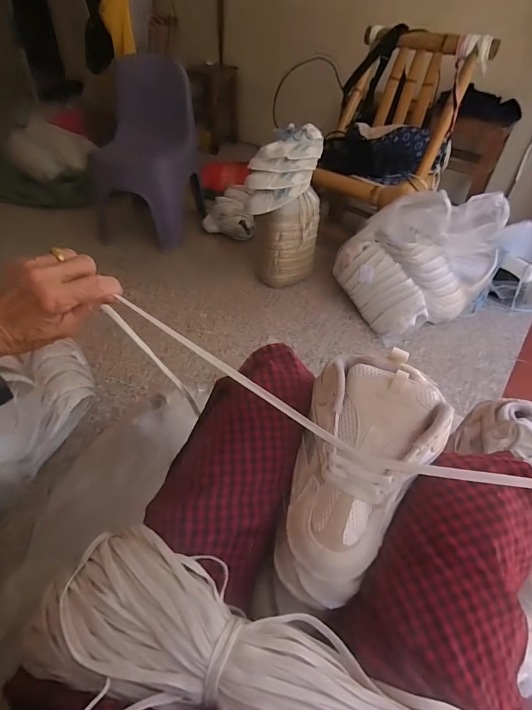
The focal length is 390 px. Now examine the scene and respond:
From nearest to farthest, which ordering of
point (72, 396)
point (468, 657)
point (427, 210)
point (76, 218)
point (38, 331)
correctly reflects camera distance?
point (468, 657) → point (38, 331) → point (72, 396) → point (427, 210) → point (76, 218)

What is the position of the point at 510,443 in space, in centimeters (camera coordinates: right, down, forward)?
(37.1, 13.4, 58.8)

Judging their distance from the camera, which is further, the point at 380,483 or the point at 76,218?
the point at 76,218

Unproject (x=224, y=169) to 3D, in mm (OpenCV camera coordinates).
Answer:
(-213, -966, 2019)

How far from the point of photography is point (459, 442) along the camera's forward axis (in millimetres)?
671

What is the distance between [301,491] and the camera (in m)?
0.372

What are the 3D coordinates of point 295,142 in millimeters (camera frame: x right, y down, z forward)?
(85, -606, 1106)

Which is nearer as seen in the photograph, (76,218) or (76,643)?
(76,643)

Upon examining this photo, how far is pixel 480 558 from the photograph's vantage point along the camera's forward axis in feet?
1.005

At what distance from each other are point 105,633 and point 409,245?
48.16 inches

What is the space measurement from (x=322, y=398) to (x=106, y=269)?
1.186m

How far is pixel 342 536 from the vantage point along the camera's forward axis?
1.065 feet

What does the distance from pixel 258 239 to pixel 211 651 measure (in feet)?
4.822

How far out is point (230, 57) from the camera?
2.201 m

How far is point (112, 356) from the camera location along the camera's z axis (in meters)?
1.125

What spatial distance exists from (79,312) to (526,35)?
74.26 inches

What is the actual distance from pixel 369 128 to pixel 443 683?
65.05 inches

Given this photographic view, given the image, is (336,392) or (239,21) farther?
(239,21)

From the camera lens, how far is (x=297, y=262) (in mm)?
1316

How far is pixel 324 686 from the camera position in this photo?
26.4 centimetres

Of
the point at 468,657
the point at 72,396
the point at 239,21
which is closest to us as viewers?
the point at 468,657

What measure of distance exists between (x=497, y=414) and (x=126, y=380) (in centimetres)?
86.0

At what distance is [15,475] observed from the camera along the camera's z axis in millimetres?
762
